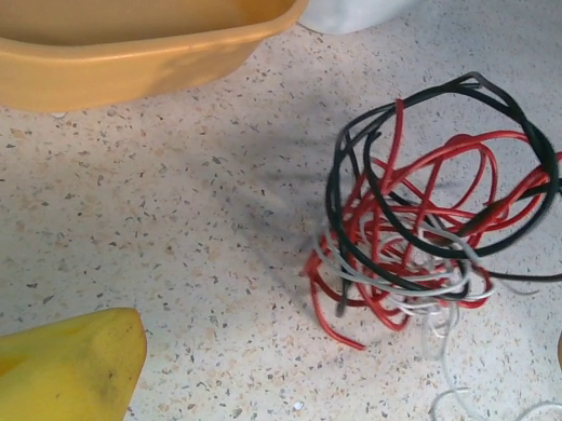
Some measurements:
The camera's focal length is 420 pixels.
Prompt: How distant is the orange plastic tray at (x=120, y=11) from the gripper fingertips? In centimeters, please.
Response: Distance is 20.4 cm.

